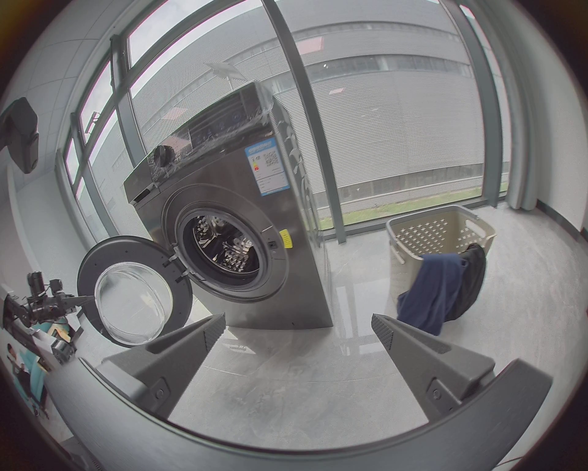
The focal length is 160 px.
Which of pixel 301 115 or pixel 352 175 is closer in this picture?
pixel 301 115

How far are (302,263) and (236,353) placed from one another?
59.2 centimetres

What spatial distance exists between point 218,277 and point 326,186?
0.78 meters

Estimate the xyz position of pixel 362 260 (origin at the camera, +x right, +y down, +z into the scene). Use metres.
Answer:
(0.416, 0.156, 0.926)

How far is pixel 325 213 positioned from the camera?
1191 millimetres

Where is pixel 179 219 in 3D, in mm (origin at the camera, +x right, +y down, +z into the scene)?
(-360, -47, 431)

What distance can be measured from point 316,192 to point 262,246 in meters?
0.79

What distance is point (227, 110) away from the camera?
0.26 meters

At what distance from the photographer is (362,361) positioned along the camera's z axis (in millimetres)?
458

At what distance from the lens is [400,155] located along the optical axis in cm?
92.1

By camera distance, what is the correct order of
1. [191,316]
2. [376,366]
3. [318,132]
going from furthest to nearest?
[191,316] → [318,132] → [376,366]

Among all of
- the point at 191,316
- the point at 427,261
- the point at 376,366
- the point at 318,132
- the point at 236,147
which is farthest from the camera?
the point at 191,316

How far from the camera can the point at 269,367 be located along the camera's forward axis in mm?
534

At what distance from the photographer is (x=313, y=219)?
514mm

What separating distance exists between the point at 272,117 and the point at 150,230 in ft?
1.92

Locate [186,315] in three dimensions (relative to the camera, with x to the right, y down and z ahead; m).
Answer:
(-0.441, 0.331, 0.528)

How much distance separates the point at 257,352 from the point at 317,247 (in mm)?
557

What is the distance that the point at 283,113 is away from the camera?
39.2cm

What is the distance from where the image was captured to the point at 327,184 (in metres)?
0.94

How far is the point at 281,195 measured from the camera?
34.6cm

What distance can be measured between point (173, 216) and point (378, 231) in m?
1.23

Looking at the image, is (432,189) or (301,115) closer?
(301,115)
